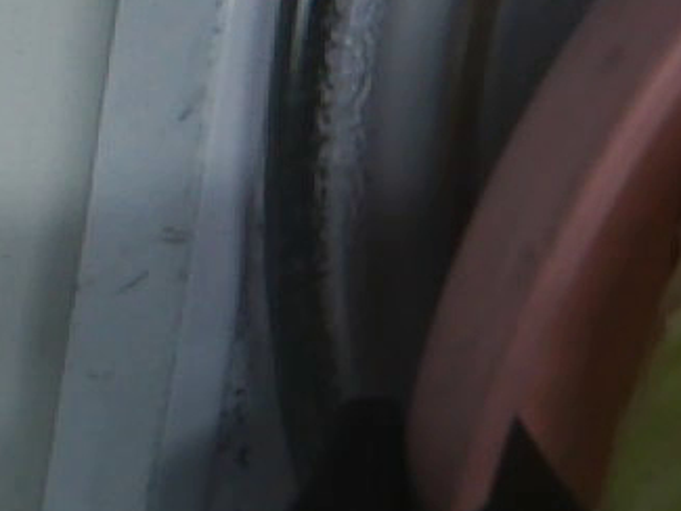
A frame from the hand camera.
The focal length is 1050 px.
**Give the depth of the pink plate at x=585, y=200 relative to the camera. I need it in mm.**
85 mm.

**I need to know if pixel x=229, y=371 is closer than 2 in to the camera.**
No.

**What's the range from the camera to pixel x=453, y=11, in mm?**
146 mm.

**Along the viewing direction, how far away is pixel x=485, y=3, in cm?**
14.7 cm.

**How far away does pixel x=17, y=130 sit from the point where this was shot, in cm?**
16.1 cm.

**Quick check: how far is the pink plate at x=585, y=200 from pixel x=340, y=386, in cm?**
6.0 cm.

